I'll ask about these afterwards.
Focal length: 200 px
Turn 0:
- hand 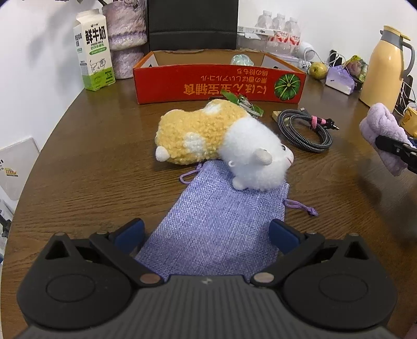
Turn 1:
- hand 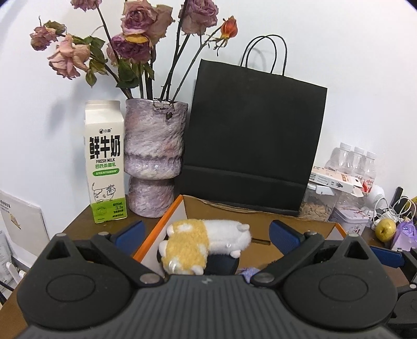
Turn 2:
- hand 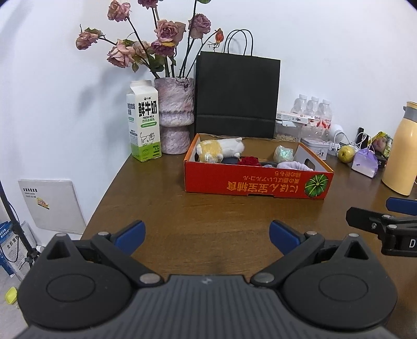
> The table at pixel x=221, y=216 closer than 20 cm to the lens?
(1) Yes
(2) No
2
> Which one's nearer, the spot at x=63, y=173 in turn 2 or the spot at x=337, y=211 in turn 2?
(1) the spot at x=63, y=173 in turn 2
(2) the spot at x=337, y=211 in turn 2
2
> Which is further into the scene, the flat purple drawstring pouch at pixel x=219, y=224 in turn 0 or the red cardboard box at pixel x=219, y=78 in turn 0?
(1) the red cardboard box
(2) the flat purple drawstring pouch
1
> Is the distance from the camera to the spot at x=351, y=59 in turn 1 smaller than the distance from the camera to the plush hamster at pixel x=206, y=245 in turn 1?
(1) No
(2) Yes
1
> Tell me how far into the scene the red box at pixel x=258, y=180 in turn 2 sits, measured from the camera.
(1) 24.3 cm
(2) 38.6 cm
2
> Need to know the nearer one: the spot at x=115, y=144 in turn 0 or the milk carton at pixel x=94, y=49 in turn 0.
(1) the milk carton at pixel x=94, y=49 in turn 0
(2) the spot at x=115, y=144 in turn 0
2
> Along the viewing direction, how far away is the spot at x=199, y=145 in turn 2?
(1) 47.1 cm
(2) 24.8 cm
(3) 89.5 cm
1
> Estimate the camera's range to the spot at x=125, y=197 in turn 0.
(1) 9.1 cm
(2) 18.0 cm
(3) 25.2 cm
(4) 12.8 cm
2
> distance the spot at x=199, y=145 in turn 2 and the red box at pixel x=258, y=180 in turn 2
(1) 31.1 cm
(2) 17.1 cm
2
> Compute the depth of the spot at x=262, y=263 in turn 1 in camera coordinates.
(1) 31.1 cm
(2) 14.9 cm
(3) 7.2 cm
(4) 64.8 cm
1
